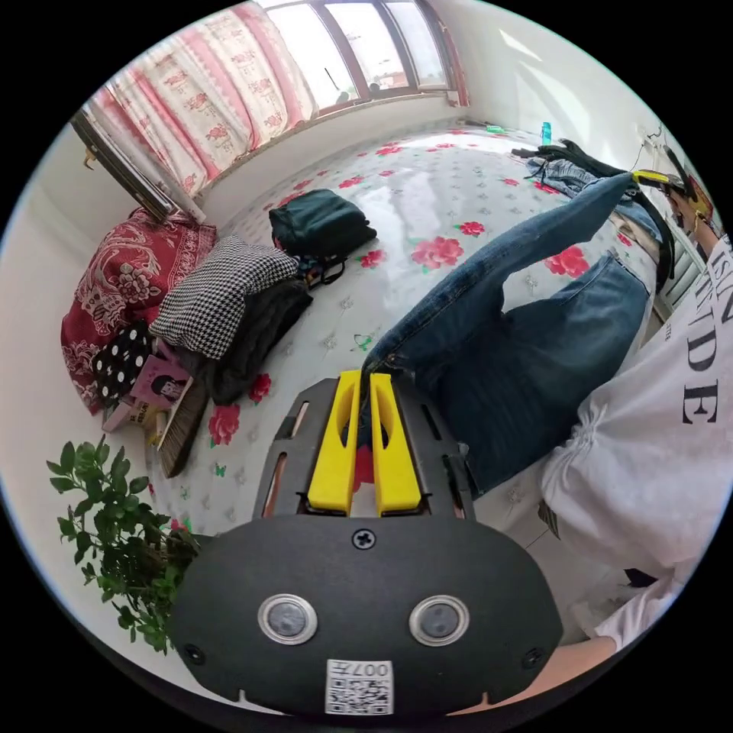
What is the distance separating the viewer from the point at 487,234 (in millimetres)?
536

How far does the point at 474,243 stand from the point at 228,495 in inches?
40.34

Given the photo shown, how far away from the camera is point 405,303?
0.522 metres

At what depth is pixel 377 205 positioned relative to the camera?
0.747m

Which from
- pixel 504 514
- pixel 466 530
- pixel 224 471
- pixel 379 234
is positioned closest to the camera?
pixel 466 530

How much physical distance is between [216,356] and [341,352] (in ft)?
0.994

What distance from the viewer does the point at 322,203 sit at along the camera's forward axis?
1.954 ft

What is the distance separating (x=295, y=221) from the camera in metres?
0.559

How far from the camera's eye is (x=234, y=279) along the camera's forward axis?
419mm

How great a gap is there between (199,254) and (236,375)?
3.723ft

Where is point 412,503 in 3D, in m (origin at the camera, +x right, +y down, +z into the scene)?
(0.014, 0.043, 0.061)

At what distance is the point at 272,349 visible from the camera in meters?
0.598

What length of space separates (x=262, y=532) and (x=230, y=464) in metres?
0.617

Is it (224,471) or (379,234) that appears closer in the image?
(224,471)

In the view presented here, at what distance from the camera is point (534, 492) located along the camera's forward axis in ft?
0.954

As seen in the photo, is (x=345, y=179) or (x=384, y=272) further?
(x=345, y=179)

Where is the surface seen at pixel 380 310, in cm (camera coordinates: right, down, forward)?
(3.1, -15.8, 53.7)

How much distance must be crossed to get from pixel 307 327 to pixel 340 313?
105 millimetres

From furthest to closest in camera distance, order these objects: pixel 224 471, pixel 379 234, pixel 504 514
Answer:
pixel 379 234 > pixel 224 471 > pixel 504 514

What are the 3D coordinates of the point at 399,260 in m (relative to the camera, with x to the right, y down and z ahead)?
(0.092, -0.331, 0.586)

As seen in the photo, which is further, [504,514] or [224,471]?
[224,471]

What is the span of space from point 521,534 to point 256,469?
613mm

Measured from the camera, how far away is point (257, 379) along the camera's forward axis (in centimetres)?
57.3
